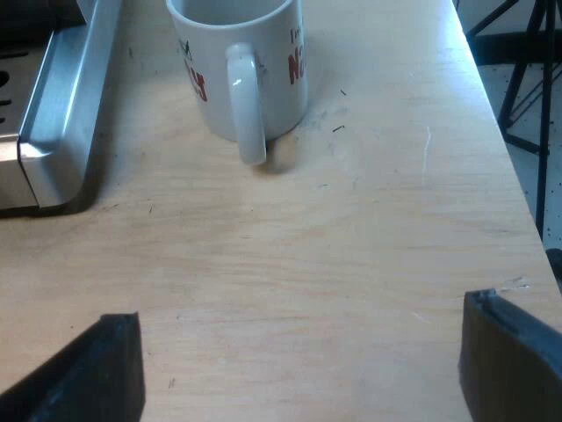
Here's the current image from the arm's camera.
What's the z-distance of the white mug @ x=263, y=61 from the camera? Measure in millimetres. The depth is 323 millimetres.
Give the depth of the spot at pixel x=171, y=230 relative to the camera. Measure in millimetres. 341 millimetres.
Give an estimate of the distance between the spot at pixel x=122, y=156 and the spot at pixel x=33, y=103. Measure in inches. Around 2.6 inches.
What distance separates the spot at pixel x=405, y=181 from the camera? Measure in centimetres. It's roughly 34.9 centimetres from the lens.
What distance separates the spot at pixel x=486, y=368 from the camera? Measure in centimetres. It's 9.6 centimetres away.
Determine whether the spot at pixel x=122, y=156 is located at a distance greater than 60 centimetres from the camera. no
